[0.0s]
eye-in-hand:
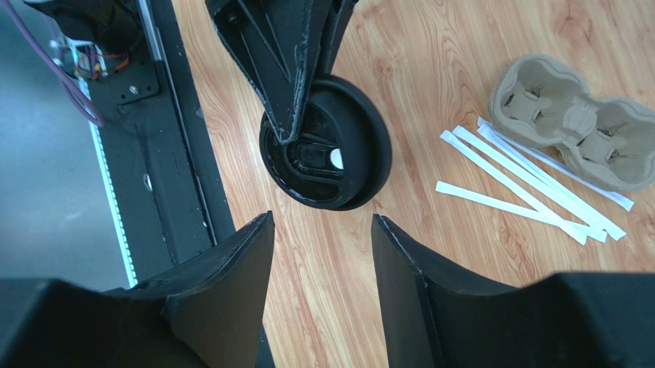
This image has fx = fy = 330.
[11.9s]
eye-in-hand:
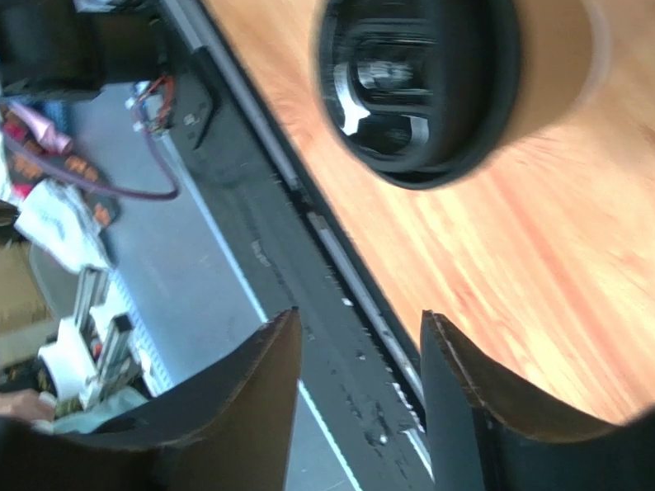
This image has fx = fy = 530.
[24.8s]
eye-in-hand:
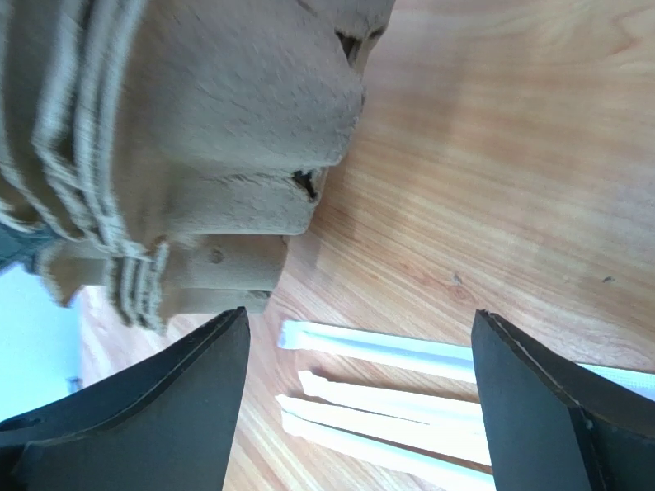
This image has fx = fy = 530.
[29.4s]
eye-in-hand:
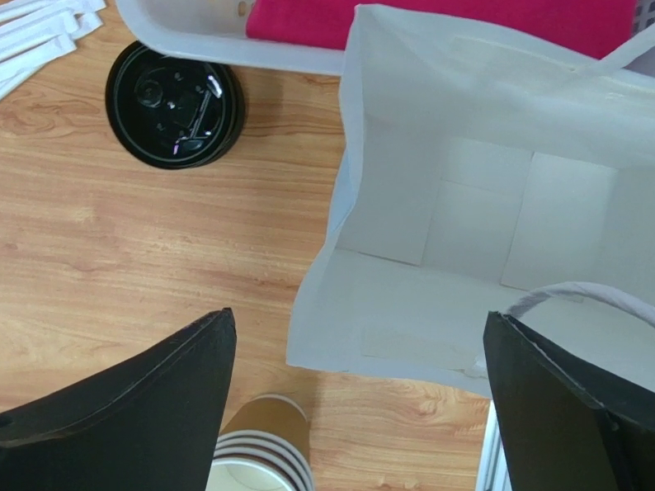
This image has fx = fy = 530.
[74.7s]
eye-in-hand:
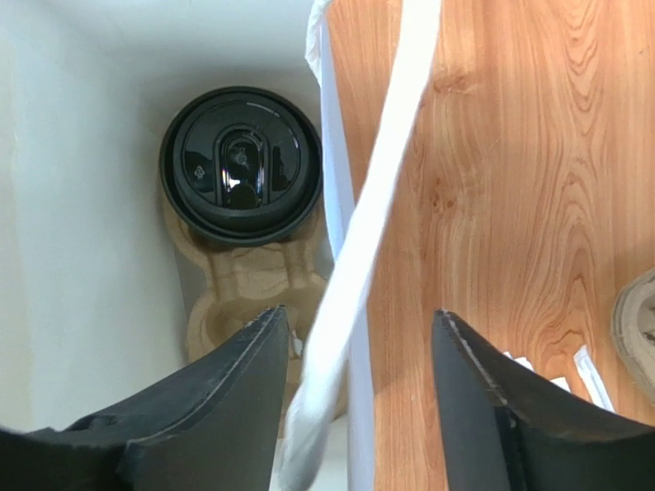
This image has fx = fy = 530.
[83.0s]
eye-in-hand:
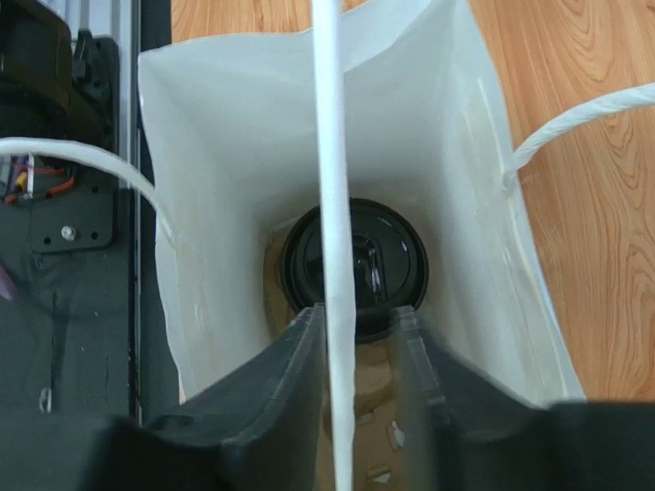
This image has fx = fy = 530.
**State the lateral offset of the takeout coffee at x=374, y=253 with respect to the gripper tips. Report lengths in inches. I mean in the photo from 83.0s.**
Right: 0.3 inches

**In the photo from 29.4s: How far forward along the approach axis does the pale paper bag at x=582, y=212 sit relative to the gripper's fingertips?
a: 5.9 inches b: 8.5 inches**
b

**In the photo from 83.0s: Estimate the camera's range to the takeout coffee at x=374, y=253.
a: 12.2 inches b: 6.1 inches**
a

